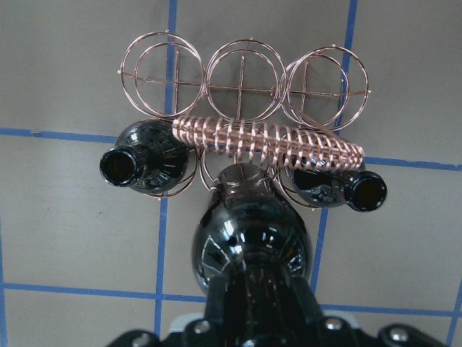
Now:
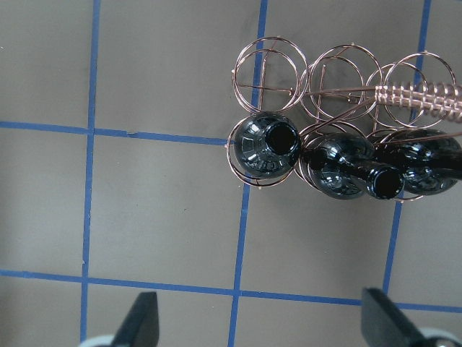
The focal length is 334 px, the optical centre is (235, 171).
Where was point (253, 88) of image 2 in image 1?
[165, 83]
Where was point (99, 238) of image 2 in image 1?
[12, 243]
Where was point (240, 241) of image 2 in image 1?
[160, 244]
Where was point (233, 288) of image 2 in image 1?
[155, 292]
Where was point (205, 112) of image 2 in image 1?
[115, 109]
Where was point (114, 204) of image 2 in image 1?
[24, 207]
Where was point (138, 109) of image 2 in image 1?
[42, 106]
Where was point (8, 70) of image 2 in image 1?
out of view
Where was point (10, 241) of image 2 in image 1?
out of view
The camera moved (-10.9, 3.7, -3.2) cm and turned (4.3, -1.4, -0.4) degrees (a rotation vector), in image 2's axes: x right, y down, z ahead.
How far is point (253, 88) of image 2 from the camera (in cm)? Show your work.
Match in image 1: (165, 83)
Lens distortion: small
Without the rotation = (165, 83) rotated by (-4.3, 1.4, 0.4) degrees = (175, 109)
Disparity in x = 175 - 253 = -78 px
Pixels from centre = 175 - 235 = -60 px
Depth = (focal length * move right - pixels from centre * move ahead) / disparity = (334 * (-10.9) - (-60) * (-3.2)) / (-78) = (-3640.6 - 192) / (-78) = -3832.6 / (-78) = 49.1 cm
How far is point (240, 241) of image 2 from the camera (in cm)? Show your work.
Match in image 1: (160, 244)
Lens distortion: small
Without the rotation = (160, 244) rotated by (-4.3, 1.4, 0.4) degrees = (167, 270)
Disparity in x = 167 - 240 = -73 px
Pixels from centre = 167 - 235 = -68 px
Depth = (focal length * move right - pixels from centre * move ahead) / disparity = (334 * (-10.9) - (-68) * (-3.2)) / (-73) = (-3640.6 - 217.6) / (-73) = -3858.2 / (-73) = 52.9 cm
